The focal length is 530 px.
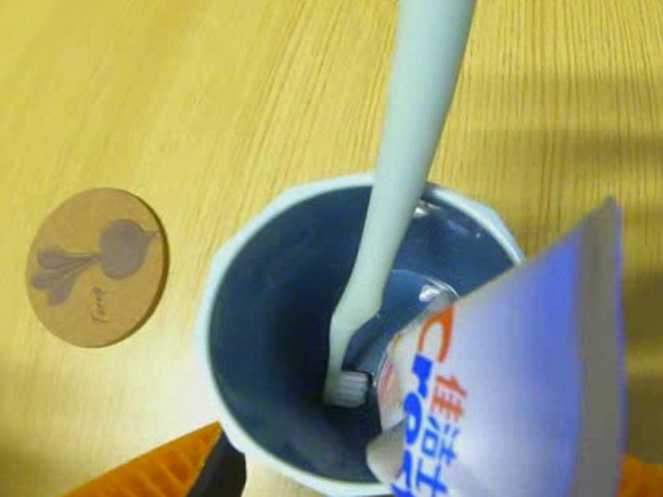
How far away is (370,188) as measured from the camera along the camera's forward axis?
0.375 feet

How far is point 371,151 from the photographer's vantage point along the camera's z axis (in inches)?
8.78

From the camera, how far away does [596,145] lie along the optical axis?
0.202 metres

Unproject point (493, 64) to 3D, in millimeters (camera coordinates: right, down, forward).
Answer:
(77, -99, 223)

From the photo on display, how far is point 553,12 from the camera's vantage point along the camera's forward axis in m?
0.225

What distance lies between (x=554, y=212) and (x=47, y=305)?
241mm

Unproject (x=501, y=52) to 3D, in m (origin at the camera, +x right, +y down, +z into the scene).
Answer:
(0.082, -0.108, 0.224)

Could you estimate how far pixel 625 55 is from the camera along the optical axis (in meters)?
0.211

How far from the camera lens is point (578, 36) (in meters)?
0.218

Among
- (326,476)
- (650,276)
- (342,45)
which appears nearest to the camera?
(326,476)

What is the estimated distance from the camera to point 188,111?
24.6 centimetres

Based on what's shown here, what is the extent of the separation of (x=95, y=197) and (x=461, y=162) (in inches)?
6.98

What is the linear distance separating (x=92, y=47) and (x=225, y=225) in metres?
0.173

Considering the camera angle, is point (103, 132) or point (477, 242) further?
point (103, 132)

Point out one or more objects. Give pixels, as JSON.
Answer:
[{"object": "toothpaste", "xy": [512, 435]}]

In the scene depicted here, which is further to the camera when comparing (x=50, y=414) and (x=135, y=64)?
(x=135, y=64)

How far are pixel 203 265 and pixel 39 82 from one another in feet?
0.624

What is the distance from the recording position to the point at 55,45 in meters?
0.285
